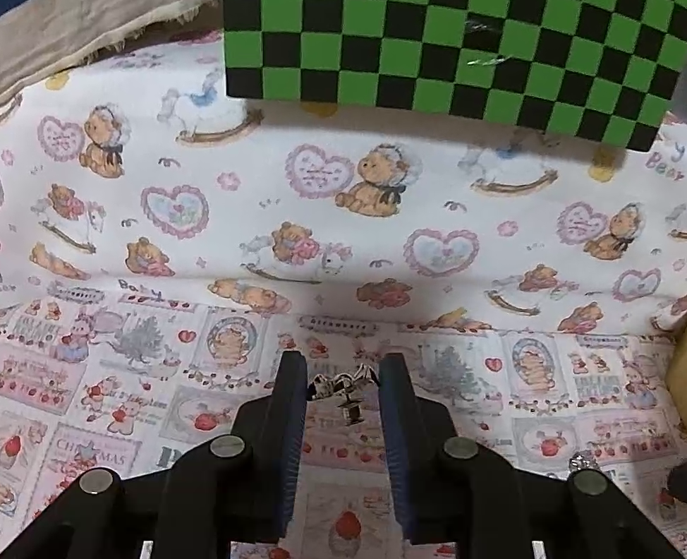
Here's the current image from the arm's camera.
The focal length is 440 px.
Along the viewing direction, how far away is the spot at pixel x=255, y=265? Report lengths in m. Answer in JSON. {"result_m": 0.219}
What's the distance from my viewpoint to the spot at pixel x=640, y=397? Report lengths in m. Answer in JSON. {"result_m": 0.220}
The spot at pixel x=255, y=265 from the spot at pixel x=423, y=303, distance? Report lengths in m. Answer in JSON. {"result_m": 0.097}
whether the spot at pixel x=280, y=104 is farther from the viewer than the spot at pixel x=649, y=309
Answer in JSON. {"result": false}
What depth does the camera see the spot at pixel x=508, y=342 at? Report lengths in m. Answer in JSON. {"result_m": 0.245}
I'm wondering how far the spot at pixel x=649, y=309 is from the spot at pixel x=640, y=397. Report lengths in m. Answer in JSON. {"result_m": 0.060}
